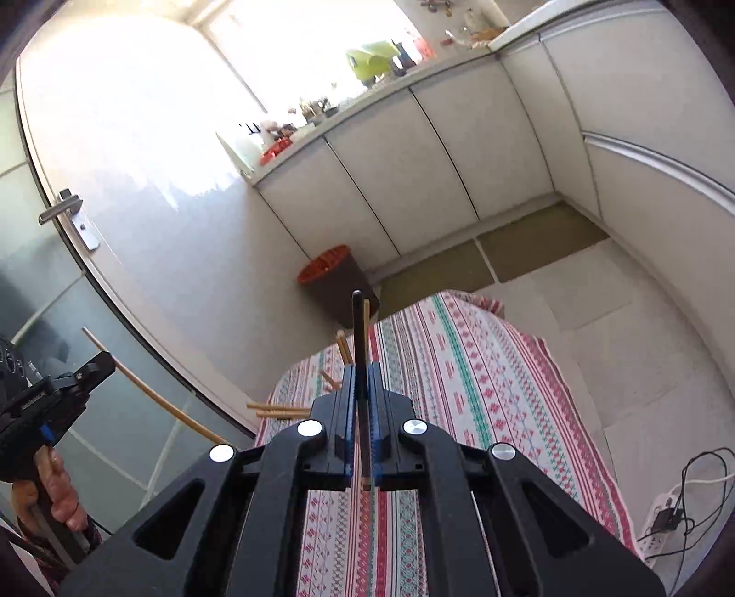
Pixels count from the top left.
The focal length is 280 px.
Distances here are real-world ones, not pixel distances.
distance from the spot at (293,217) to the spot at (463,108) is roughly 89.1 centimetres
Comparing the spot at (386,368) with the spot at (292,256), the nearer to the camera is the spot at (386,368).
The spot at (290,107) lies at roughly 139.7 centimetres from the camera.
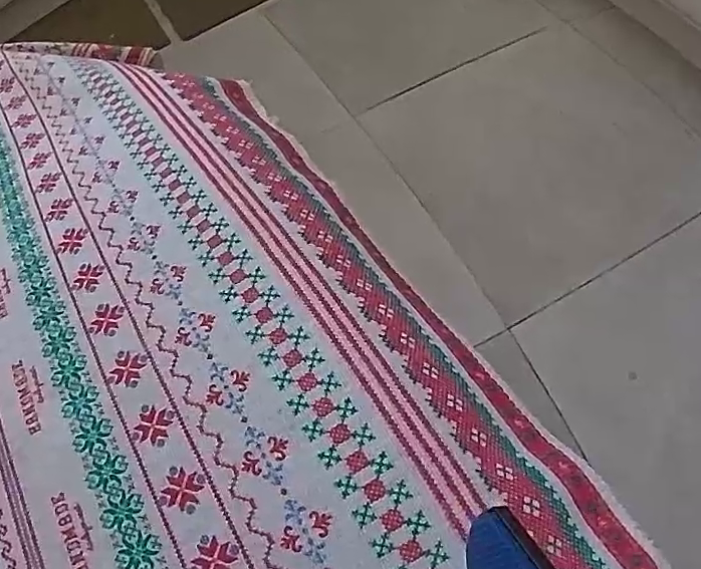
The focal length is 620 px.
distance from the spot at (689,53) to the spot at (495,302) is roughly 38.6 centimetres
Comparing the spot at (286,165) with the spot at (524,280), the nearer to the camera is the spot at (286,165).
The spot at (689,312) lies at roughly 45.8 centimetres from the camera.
